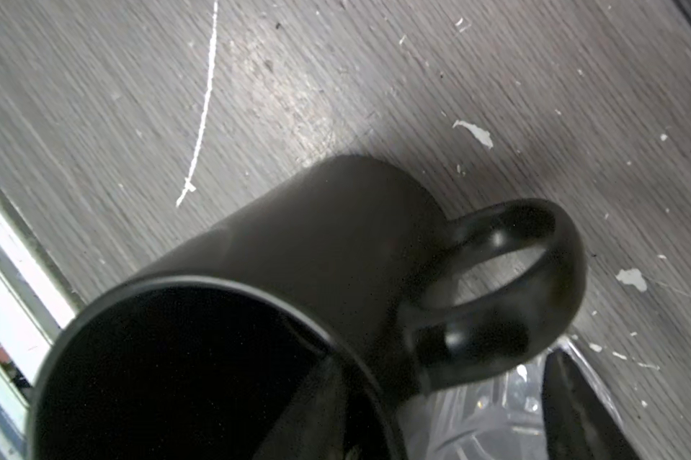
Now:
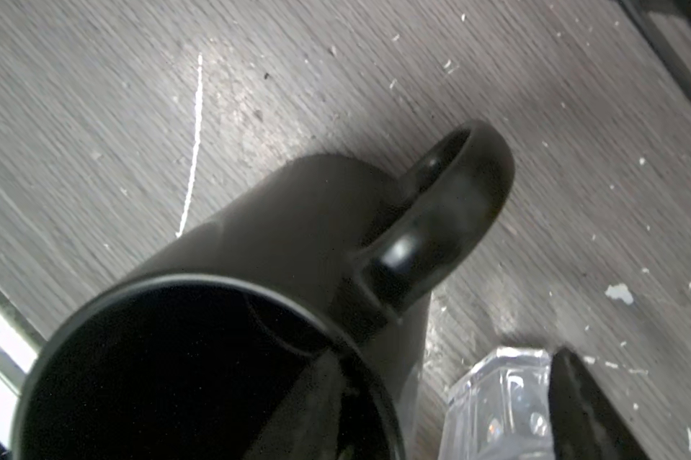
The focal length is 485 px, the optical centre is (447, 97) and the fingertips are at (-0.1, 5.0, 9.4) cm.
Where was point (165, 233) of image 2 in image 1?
[175, 178]
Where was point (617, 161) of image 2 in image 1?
[636, 136]
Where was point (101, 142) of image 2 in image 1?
[120, 83]
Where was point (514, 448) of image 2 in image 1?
[503, 419]
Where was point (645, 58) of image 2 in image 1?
[672, 25]
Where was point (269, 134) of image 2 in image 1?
[278, 86]
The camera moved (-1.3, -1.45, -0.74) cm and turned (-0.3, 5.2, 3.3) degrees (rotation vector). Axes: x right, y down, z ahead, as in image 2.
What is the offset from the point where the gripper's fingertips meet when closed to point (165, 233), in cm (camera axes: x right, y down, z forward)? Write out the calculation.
Match in image 1: (175, 178)
Lens distortion: small
Without the rotation = (175, 178) rotated by (0.3, -5.2, -3.3) degrees = (120, 198)
Disparity in x = 120 − 165 = -45 px
Pixels from centre = 120 − 447 = -327 px
Depth = (focal length × move right − pixels from centre × move ahead) / disparity = (485 × (-1.3) − (-327) × (-0.74)) / (-45) = (-630.5 − 241.98) / (-45) = -872.48 / (-45) = 19.4 cm
Right of the camera ≈ -11.2 cm
Down from the camera ≈ 5.1 cm
Offset = (right, down, depth) − fingertips = (-11.2, 5.1, 19.4) − (-0.1, 5.0, 9.4) = (-11.1, 0.1, 10.0) cm
Between the fingers? no
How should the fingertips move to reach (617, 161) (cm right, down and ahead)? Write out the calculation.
Match in image 1: (636, 136)
Lens distortion: small
Without the rotation = (636, 136) rotated by (0.3, -5.2, -3.3) degrees = (589, 123)
Disparity in y = 123 − 161 = -38 px
Pixels from centre = 123 − 97 = 26 px
Depth = (focal length × move down − pixels from centre × move ahead) / disparity = (485 × (-1.45) − 26 × (-0.74)) / (-38) = (-703.25 − (-19.24)) / (-38) = -684.01 / (-38) = 18.0 cm
Right of the camera ≈ 6.3 cm
Down from the camera ≈ 2.2 cm
Offset = (right, down, depth) − fingertips = (6.3, 2.2, 18.0) − (-0.1, 5.0, 9.4) = (6.4, -2.8, 8.6) cm
Between the fingers? no
